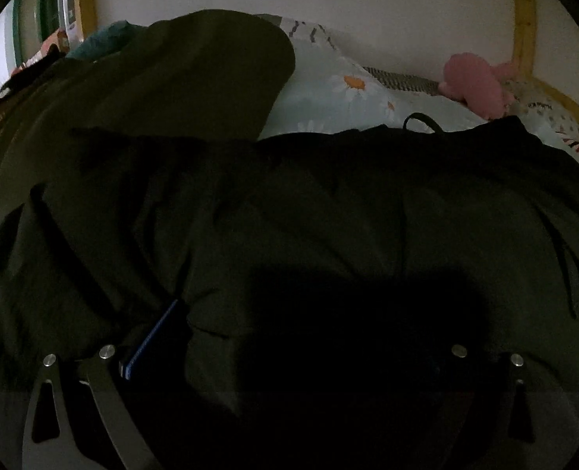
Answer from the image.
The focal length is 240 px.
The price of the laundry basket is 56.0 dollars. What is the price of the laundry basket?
56.0 dollars
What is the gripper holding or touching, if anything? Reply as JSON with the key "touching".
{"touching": "dark fabric"}
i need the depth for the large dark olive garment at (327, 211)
12 cm.
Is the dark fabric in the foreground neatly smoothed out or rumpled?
Rumpled
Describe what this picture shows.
A close view of dark, rumpled fabric in front of a gripper, with a patterned light cloth and a pink item in the background.
